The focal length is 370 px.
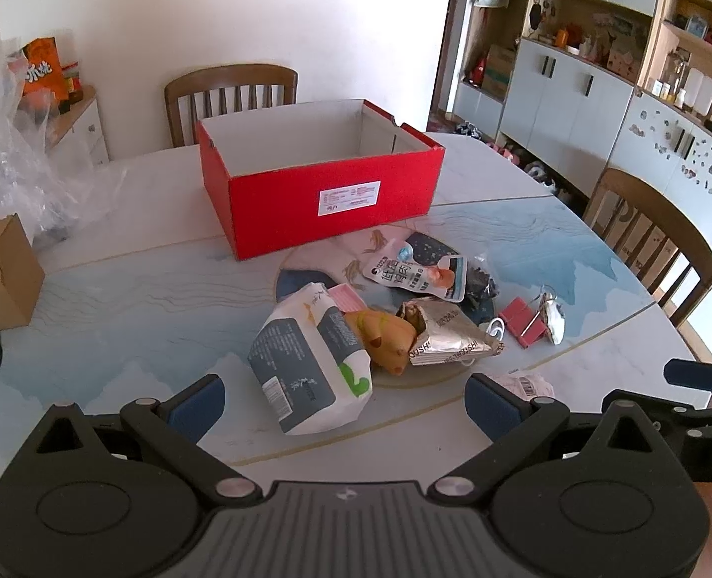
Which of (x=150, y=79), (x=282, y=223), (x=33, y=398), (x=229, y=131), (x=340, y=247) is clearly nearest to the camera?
(x=33, y=398)

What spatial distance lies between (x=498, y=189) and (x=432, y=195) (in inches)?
7.83

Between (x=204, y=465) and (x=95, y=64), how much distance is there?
4.482 ft

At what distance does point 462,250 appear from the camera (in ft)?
1.577

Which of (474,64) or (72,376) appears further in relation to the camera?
(474,64)

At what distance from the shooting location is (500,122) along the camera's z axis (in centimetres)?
253.9

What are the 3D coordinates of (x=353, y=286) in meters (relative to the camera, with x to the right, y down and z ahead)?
(-0.002, -0.002, 0.411)

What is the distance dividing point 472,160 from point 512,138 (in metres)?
2.201

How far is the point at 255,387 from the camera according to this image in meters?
0.308

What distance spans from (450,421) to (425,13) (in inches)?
56.08

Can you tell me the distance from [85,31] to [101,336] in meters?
1.139

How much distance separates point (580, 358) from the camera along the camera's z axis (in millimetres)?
366

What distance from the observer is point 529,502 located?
0.052 m

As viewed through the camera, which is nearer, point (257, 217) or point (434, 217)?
point (257, 217)

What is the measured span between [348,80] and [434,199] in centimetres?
94.5

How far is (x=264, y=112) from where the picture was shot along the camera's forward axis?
0.507 m

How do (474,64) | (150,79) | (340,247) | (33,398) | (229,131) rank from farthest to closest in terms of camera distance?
(474,64)
(150,79)
(229,131)
(340,247)
(33,398)

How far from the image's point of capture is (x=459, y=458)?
28.0cm

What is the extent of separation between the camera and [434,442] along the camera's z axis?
11.38 inches

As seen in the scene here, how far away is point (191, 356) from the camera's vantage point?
322 mm

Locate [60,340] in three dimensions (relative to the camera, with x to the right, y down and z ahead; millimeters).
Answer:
(-316, 55, 306)

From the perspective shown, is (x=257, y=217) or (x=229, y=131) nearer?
(x=257, y=217)

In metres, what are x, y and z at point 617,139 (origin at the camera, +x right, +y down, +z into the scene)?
(1.520, -0.859, 1.644)
